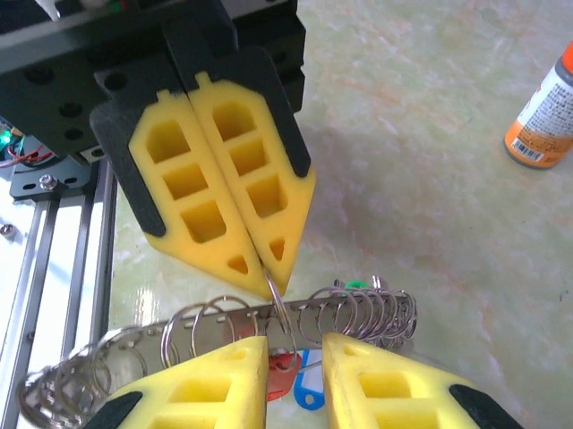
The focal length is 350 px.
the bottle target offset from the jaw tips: right: 0.22 m; up: 0.00 m; forward: 0.23 m
